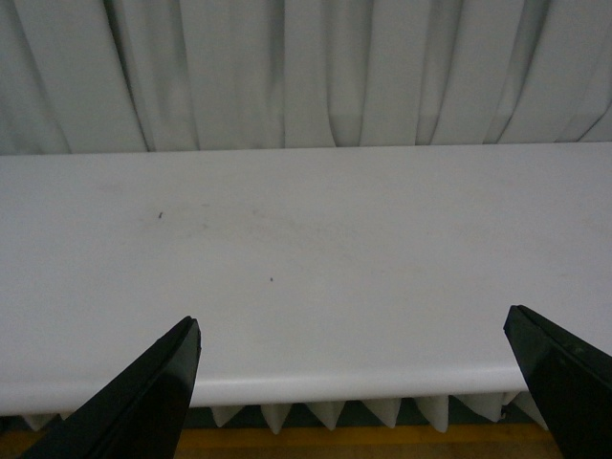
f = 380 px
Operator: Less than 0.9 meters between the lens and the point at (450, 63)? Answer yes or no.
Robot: Yes.
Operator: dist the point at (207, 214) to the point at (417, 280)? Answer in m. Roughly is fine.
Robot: 0.29 meters
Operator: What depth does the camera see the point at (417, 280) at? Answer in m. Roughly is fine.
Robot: It's about 0.41 meters away.
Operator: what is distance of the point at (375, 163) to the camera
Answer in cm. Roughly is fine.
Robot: Approximately 64 centimeters.
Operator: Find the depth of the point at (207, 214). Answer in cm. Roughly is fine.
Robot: It's about 53 centimeters away.
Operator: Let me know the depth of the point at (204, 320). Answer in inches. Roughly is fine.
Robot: It's 15 inches away.
